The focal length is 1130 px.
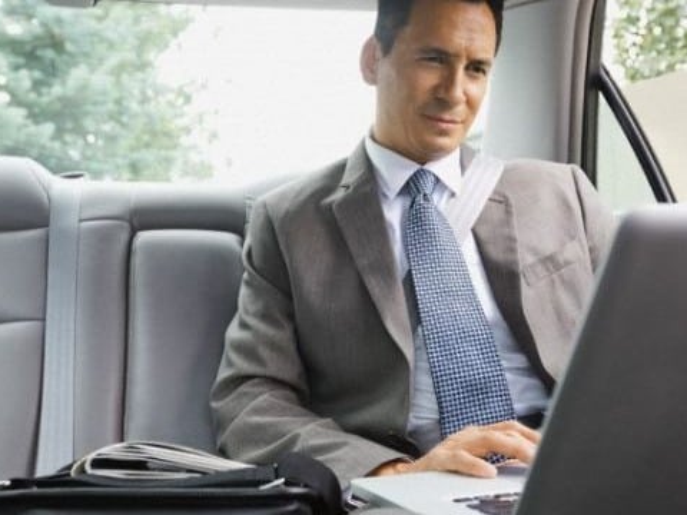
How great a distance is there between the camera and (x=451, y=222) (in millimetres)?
1877

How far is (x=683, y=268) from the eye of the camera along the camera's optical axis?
0.55m

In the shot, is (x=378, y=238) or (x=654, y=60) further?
(x=654, y=60)

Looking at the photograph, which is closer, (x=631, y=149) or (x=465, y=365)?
(x=465, y=365)

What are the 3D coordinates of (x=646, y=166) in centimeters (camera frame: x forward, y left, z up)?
(232, -62, 19)

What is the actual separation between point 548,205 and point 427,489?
969 millimetres

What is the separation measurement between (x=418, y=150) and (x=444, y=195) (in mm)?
88

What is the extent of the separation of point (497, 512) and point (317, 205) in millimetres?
1026

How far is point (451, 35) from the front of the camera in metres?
1.89

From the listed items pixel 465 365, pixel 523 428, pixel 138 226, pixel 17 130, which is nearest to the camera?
pixel 523 428

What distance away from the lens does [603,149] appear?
2.41 metres

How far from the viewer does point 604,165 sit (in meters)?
2.43

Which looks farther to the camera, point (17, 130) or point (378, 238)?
point (17, 130)

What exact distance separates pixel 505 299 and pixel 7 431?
2.85 ft

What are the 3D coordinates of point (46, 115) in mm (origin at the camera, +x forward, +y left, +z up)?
(2564, 673, 323)

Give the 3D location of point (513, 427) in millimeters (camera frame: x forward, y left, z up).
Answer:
(1452, -217, -217)

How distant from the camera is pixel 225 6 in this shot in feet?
7.18

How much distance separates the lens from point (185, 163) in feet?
8.12

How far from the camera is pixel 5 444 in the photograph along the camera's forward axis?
75.5 inches

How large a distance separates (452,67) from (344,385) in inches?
21.8

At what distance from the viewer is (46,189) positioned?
6.83 feet

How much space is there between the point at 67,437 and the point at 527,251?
0.83m

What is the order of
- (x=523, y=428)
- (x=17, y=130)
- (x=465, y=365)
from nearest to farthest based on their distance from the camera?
(x=523, y=428), (x=465, y=365), (x=17, y=130)
